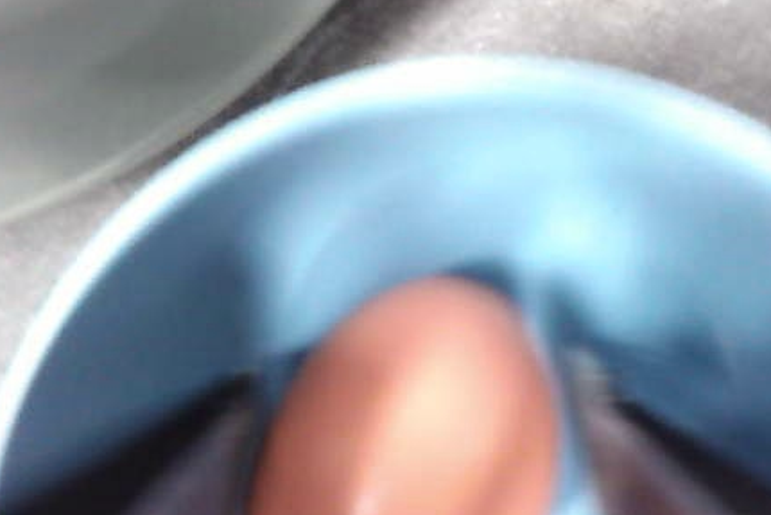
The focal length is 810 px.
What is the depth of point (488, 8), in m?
0.15
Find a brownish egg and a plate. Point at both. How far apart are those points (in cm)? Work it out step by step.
Brownish egg: at (407, 453), depth ≈ 10.4 cm
Plate: at (641, 255), depth ≈ 12.1 cm
Difference in the image plane ≈ 4.3 cm
Depth difference = 12.1 − 10.4 = 1.7 cm
Straight-line distance = √(difference in the image plane² + depth difference²) = √(4.3² + 1.7²) = 4.6 cm
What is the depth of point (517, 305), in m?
0.13
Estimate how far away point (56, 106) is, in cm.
12.7
